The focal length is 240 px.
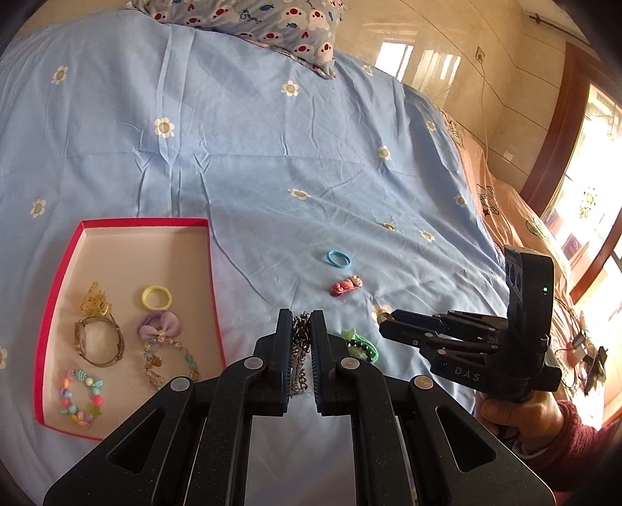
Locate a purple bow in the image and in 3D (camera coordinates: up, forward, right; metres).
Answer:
(159, 327), at (-0.074, 0.213, -0.147)

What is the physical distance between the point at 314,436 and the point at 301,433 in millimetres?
14

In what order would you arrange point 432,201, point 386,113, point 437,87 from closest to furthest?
1. point 386,113
2. point 432,201
3. point 437,87

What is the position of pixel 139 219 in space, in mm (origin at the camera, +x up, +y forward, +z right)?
(52, 282, -227)

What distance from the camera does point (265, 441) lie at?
0.557 feet

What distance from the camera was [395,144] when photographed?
0.660 metres

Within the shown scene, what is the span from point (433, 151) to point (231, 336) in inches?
32.76

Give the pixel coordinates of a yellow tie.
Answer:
(155, 297)

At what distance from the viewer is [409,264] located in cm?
41.8

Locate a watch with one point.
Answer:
[97,343]

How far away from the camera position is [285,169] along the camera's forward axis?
1.730 ft

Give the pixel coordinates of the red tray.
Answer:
(58,280)

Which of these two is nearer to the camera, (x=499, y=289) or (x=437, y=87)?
(x=499, y=289)

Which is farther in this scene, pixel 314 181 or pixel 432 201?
pixel 432 201

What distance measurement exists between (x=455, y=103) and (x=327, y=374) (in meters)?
1.546

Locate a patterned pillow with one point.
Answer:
[253,19]

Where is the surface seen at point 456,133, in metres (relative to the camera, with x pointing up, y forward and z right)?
(0.566, 0.829, 0.724)

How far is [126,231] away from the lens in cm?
28.1

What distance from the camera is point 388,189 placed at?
63.7 centimetres

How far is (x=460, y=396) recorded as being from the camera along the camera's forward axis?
22.9cm

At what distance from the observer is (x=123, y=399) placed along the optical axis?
0.149m

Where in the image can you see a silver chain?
[298,350]

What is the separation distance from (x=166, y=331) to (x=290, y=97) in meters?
0.571
